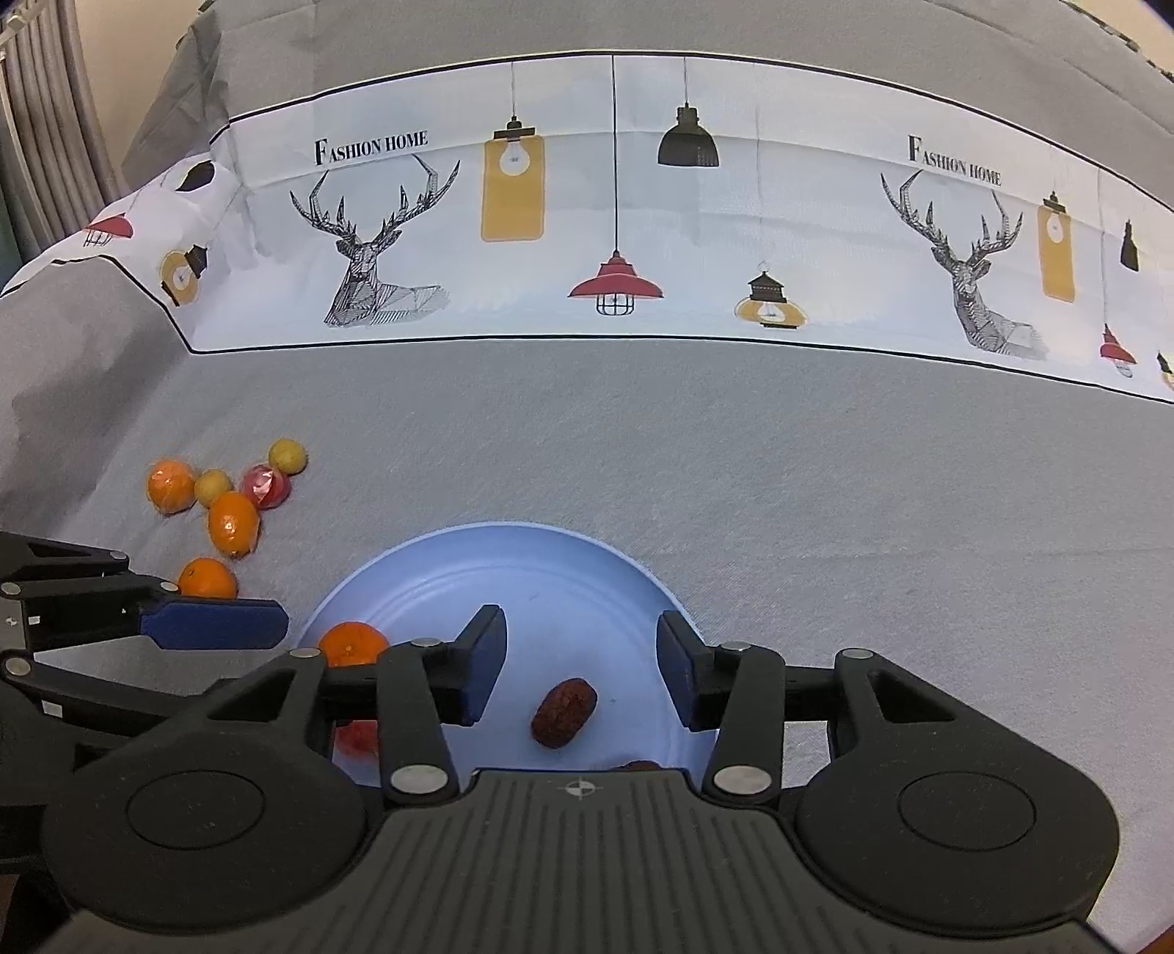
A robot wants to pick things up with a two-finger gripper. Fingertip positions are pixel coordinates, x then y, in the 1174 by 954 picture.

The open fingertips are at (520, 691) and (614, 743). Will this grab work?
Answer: Yes

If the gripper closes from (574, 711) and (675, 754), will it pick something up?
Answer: No

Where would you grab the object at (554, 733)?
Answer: [[526, 695], [608, 738]]

